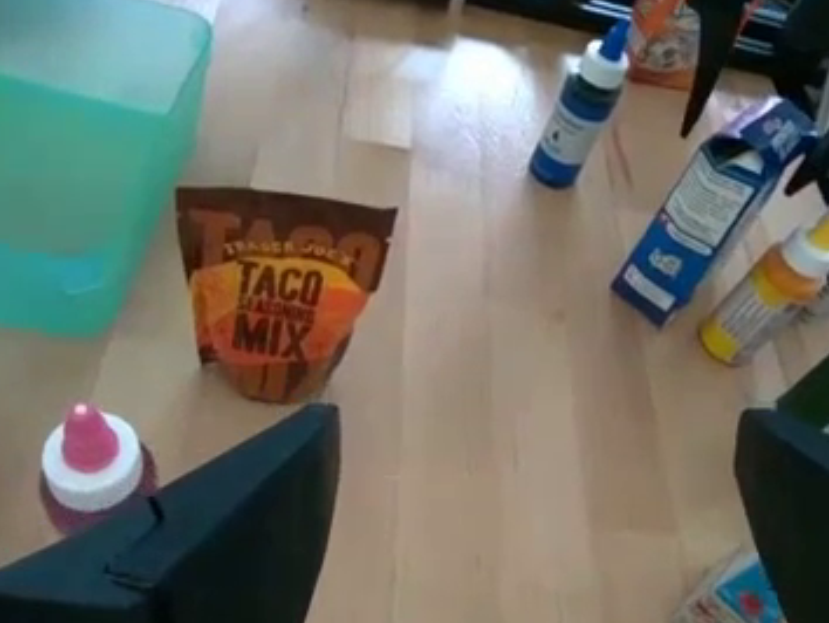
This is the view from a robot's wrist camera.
**Suppose the image is mirrored so that its top and bottom trade places. Is the green tray at [17, 137] then on the right or left side?**
Left.

**Moving sideways, through which edge could the red-capped bottle at [85, 462] leave the frame only after the longer trip: right or left?**
Right.

**Does the left side of the frame lie nearer to the taco mix packet at [284, 300] than the right side does?**
Yes.

**Were the wrist camera rolled upside down about its lens axis, would the red-capped bottle at [85, 462] show up to the left or right of the taco mix packet at [284, 300]?**
Right.

